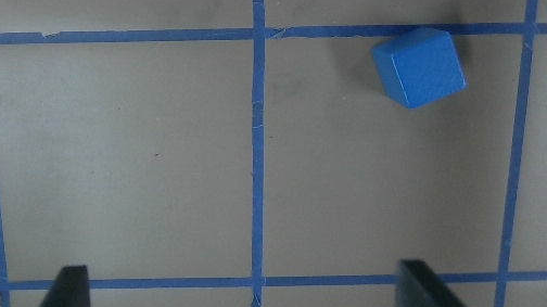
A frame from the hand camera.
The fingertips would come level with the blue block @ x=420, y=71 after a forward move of 24.0 centimetres.
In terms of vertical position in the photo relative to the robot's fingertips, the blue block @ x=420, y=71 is further up.
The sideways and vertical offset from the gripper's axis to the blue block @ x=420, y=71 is 15.9 centimetres right and 5.3 centimetres up.
